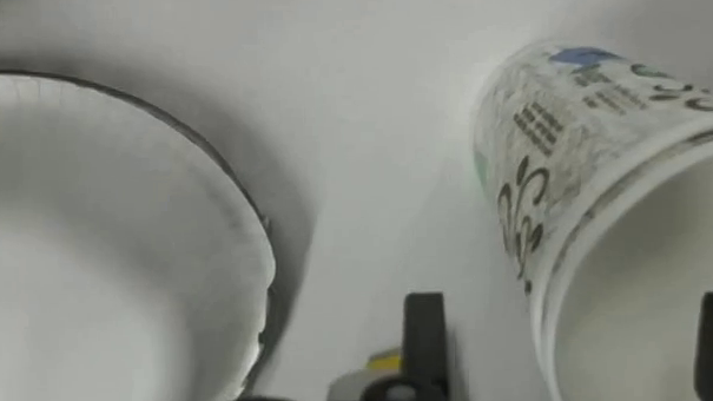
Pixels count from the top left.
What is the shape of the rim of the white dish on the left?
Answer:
The rim of the dish is round.
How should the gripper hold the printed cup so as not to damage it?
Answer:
Gently, without crushing its sides
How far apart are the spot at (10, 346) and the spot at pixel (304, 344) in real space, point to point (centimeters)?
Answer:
10.6
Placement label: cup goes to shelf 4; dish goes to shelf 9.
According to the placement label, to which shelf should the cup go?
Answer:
The cup should go to shelf 4.
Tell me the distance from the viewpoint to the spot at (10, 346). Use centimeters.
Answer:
25.0
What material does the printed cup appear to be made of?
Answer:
Paper or thin card
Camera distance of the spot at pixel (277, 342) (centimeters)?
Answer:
31.9
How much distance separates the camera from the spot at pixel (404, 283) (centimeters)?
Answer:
31.5
